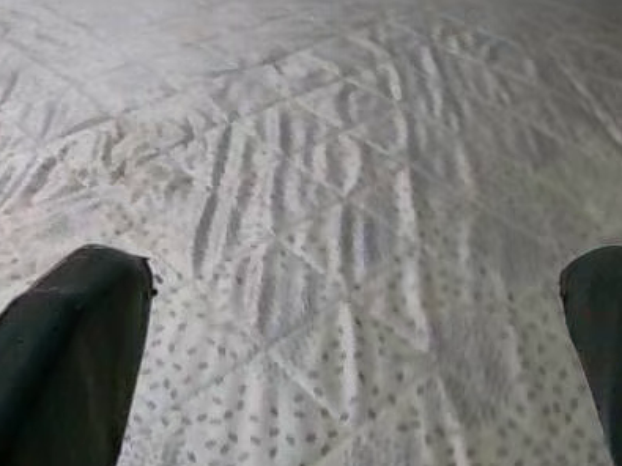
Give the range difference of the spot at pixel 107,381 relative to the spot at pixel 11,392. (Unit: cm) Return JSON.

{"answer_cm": 2.2}

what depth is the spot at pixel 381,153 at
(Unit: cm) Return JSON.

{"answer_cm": 74.1}

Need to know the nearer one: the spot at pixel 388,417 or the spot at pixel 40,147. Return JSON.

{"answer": "spot at pixel 388,417"}

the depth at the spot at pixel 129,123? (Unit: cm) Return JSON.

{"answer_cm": 76.0}

